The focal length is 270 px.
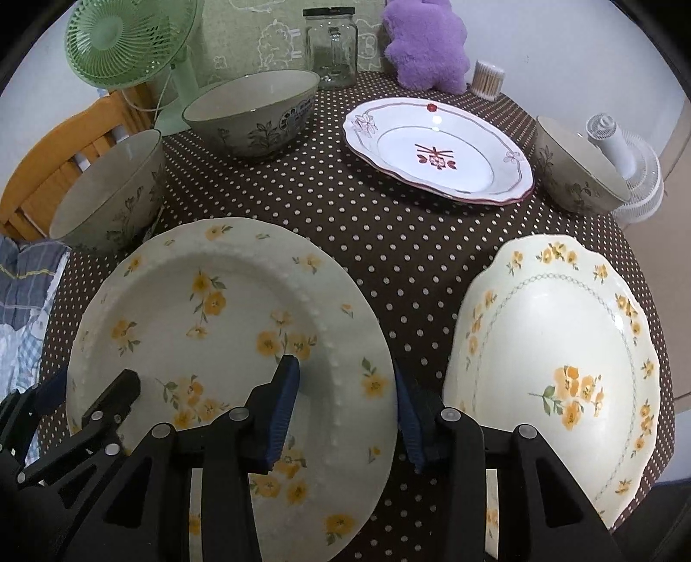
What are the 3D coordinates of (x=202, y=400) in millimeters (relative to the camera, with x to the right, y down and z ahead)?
(-76, 56, 122)

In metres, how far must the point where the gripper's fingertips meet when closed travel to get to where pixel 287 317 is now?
0.04

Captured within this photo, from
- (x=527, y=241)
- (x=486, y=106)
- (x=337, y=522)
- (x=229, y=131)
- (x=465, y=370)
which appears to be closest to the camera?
(x=337, y=522)

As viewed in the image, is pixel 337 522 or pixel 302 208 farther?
pixel 302 208

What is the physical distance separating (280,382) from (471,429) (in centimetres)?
6.9

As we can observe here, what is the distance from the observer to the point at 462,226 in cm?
18.1

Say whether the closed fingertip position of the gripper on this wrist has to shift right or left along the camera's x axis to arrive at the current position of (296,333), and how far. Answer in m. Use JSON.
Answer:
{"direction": "left", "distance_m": 0.024}

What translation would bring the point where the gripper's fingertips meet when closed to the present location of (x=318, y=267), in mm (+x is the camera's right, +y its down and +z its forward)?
(-13, -50, 0)

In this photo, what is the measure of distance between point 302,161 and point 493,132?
0.20m

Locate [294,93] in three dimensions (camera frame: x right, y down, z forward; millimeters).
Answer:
(-46, -194, 198)

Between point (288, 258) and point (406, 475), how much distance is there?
5.02 inches

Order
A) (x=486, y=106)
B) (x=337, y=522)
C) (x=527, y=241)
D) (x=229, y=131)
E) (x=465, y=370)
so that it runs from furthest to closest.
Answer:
(x=486, y=106)
(x=229, y=131)
(x=527, y=241)
(x=465, y=370)
(x=337, y=522)

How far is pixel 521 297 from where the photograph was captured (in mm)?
137

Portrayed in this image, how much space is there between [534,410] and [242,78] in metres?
0.37

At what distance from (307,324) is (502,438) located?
94 millimetres

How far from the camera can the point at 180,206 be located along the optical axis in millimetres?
198

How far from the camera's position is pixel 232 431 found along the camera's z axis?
6.6 cm

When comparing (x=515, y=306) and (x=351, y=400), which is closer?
(x=351, y=400)

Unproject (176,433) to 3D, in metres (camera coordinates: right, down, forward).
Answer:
(-0.053, 0.044, 0.065)

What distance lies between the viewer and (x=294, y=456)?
0.10m

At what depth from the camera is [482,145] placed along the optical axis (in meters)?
0.21

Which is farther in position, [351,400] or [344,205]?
[344,205]

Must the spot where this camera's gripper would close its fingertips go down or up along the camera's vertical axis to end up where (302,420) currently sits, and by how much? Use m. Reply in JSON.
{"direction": "down", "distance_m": 0.021}

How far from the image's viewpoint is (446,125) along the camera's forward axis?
0.23 metres

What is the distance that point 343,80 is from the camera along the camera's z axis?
287mm

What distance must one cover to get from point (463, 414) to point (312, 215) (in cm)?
15.8

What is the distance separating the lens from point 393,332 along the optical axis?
14.7cm
